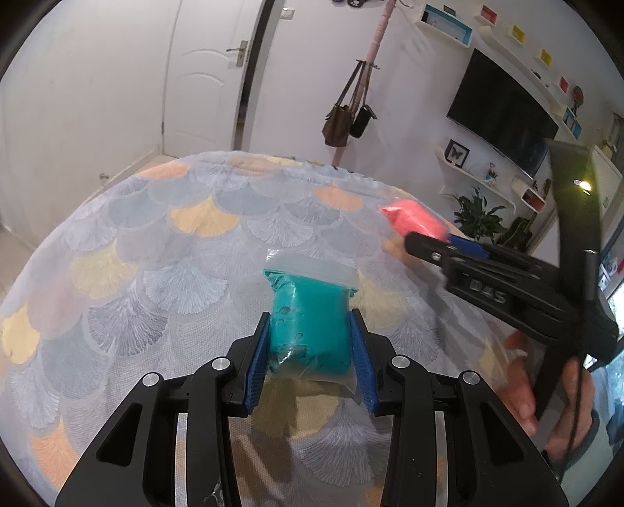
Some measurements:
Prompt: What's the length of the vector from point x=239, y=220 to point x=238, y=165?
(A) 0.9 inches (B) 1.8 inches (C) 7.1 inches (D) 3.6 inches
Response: D

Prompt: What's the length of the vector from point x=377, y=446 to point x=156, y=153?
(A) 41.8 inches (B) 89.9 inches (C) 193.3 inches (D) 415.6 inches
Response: B

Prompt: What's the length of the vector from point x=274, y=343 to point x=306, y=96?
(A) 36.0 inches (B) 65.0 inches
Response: B

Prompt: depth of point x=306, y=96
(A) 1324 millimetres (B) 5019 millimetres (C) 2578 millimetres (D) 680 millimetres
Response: A

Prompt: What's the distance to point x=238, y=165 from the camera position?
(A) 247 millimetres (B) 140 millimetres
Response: A

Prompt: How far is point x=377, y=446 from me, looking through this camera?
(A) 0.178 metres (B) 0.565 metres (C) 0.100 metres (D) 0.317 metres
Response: C

